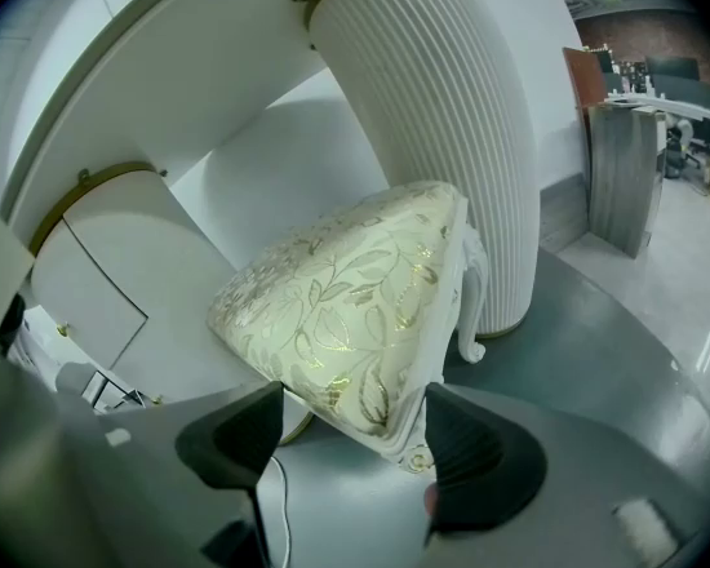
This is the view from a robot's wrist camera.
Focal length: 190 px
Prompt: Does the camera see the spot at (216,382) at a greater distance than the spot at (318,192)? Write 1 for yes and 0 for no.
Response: 0

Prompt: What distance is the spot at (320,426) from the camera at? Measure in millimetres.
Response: 444

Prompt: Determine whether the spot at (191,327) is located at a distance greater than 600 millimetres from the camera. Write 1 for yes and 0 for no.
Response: 0

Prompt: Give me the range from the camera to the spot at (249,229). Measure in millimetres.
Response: 621

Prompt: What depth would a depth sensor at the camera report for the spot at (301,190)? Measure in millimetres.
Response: 586

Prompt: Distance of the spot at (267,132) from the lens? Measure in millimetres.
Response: 479

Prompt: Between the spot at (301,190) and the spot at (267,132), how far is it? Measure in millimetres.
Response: 214

